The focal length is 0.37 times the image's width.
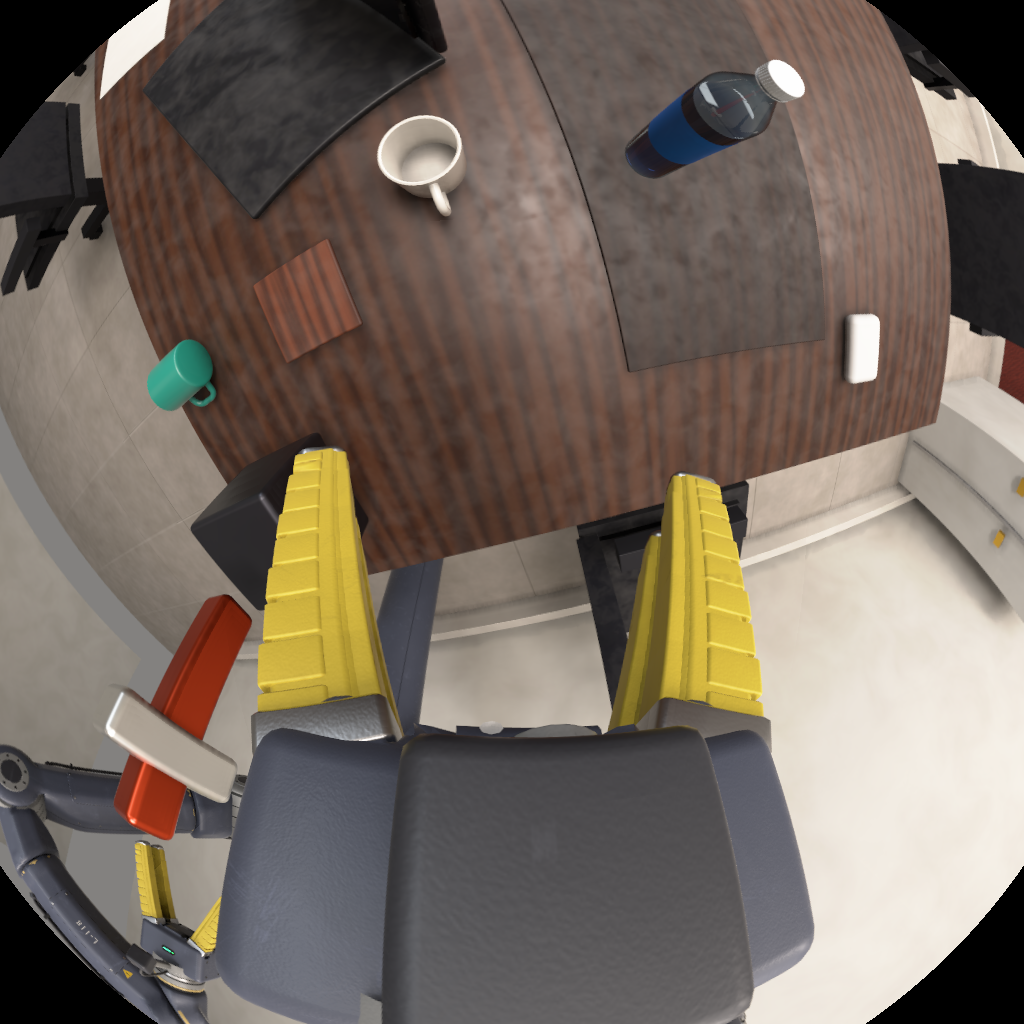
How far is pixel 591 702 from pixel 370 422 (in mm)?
1460

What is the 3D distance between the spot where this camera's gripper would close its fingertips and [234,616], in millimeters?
339

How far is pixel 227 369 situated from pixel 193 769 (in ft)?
1.847

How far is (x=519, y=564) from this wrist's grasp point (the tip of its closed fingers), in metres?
1.652

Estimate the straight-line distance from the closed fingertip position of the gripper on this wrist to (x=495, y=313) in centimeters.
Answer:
39.6

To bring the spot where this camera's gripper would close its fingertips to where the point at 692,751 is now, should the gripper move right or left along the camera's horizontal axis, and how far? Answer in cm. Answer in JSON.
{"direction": "right", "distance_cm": 1.9}

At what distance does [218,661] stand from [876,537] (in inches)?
106.98

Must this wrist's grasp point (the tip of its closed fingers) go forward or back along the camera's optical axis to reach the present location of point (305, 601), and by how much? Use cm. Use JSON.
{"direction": "back", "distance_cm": 7.8}

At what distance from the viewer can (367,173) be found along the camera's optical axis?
317 millimetres

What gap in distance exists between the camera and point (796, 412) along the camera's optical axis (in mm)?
519

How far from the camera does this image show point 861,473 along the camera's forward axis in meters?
1.485

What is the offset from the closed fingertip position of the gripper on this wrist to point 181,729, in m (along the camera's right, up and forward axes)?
(-0.278, -0.187, 0.043)

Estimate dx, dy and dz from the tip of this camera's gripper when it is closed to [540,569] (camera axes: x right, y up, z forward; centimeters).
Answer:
(13.9, -28.3, 165.5)

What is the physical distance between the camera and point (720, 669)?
0.064 metres

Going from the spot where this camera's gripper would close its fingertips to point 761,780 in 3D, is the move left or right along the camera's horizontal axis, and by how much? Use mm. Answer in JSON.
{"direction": "right", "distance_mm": 42}

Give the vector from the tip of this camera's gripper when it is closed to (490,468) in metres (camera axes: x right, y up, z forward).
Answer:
(-0.033, 0.065, 0.439)

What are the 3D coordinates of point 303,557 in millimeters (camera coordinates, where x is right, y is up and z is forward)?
(-50, -11, 79)

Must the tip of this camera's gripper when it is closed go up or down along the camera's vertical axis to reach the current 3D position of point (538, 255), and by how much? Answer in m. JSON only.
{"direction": "up", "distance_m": 0.323}

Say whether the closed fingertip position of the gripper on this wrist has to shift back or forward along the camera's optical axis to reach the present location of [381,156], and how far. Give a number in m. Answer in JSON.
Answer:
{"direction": "forward", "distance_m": 0.105}

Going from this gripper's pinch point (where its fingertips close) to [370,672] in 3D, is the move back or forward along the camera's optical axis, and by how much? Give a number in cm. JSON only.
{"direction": "back", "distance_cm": 8.6}
